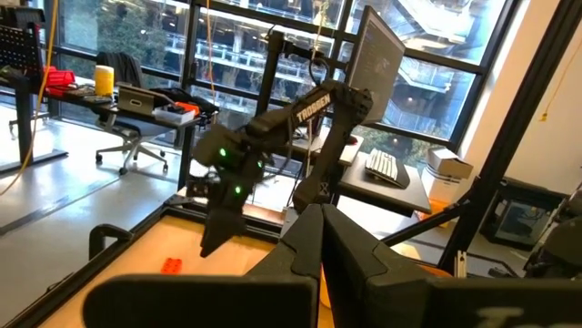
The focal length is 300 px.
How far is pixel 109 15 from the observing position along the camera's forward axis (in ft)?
11.167

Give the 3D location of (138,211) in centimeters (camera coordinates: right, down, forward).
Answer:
(-121.6, 35.3, 229.1)

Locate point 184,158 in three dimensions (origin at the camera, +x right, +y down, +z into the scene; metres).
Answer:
(-0.882, -0.070, 2.361)

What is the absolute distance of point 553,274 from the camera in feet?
2.279

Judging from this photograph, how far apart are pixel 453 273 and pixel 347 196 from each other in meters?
0.488

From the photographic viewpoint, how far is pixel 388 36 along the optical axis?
1.080 m

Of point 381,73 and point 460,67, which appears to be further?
point 460,67

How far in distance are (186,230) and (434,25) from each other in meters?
3.565

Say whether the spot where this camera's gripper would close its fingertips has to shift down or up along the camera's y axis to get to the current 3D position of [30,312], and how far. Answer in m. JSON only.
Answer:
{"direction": "down", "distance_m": 0.192}

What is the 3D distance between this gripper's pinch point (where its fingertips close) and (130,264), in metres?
0.603

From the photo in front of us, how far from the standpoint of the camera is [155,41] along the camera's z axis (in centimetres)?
344.7

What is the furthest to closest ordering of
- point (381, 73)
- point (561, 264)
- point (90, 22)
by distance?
point (90, 22) > point (381, 73) > point (561, 264)

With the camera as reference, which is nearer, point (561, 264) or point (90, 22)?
point (561, 264)

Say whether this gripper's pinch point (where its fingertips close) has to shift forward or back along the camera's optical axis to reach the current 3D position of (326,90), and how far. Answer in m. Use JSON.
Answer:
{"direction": "forward", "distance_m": 0.510}

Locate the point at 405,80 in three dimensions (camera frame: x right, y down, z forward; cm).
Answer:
(129.6, -100.0, 340.5)

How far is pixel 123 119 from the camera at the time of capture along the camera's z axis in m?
2.929

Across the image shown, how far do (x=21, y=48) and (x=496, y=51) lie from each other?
413.0 cm

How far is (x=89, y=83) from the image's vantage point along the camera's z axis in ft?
7.431

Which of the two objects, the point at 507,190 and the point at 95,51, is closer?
the point at 507,190

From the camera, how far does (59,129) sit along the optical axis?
3484 mm

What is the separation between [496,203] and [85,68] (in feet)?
16.563

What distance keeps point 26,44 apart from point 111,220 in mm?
1236

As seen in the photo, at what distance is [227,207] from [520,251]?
3790 millimetres

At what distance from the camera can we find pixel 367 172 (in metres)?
1.293

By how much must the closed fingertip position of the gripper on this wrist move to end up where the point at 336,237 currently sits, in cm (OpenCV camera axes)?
(0.1, 0.0, -3.1)

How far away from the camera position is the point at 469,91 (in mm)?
3353

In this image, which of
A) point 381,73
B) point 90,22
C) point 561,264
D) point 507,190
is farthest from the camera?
point 90,22
